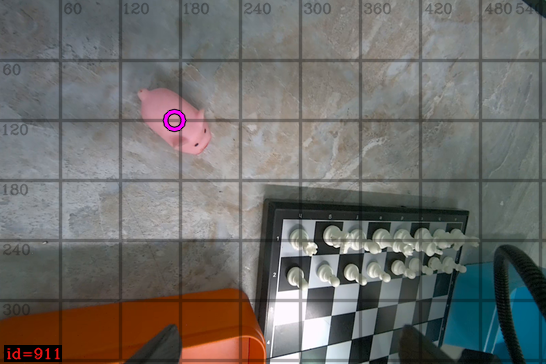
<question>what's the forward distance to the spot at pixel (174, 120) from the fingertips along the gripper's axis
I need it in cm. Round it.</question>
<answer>10 centimeters</answer>
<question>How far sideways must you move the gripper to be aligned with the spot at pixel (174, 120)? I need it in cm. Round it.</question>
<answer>Left by 7 centimeters</answer>
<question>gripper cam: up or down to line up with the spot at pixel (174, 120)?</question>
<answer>Up</answer>
